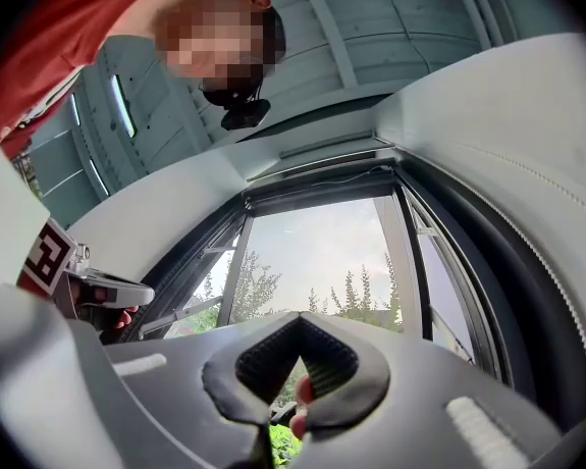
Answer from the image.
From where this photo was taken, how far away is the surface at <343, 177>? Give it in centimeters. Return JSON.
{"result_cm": 54.8}

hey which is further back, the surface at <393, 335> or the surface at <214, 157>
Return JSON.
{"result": "surface at <214, 157>"}

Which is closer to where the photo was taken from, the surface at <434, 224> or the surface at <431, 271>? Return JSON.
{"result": "surface at <434, 224>"}

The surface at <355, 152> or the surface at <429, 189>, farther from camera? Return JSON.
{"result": "surface at <355, 152>"}

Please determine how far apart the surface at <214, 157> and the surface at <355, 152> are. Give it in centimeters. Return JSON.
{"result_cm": 61.1}

